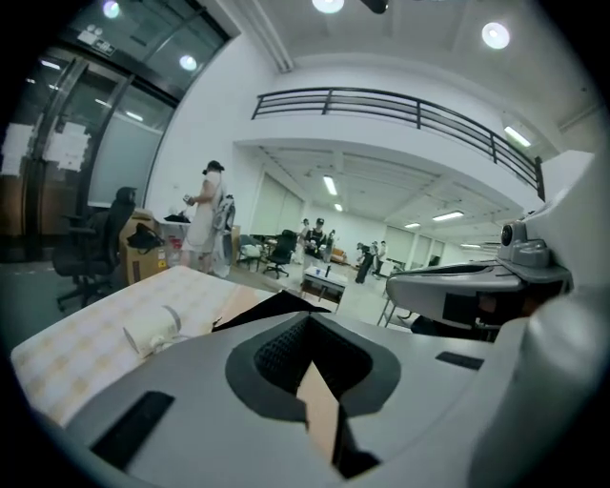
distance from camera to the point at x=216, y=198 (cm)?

143.1 cm.

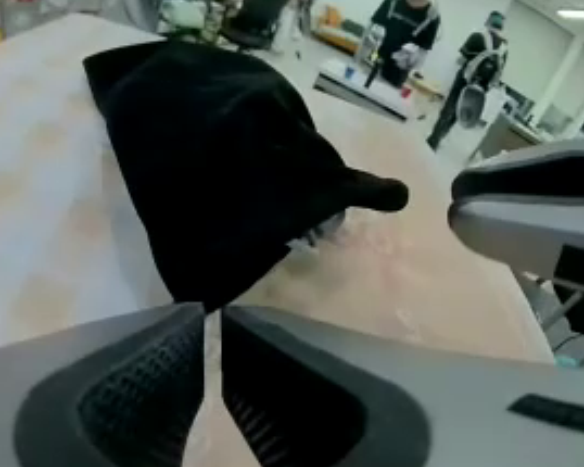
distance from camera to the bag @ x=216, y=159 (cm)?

19.7 cm.

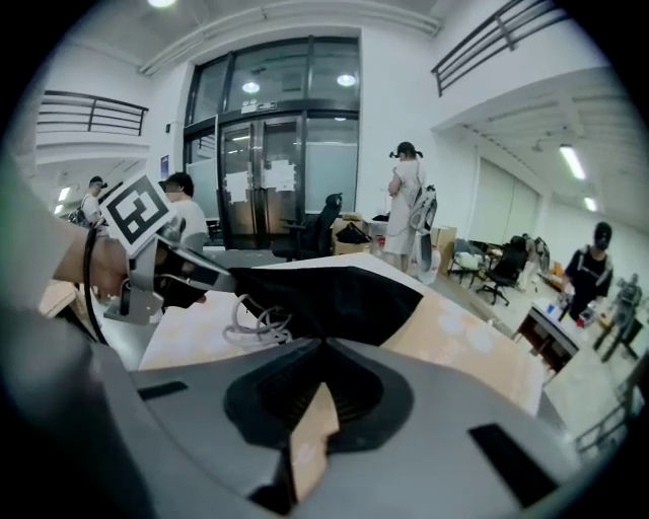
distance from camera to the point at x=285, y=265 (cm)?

52.3 cm.

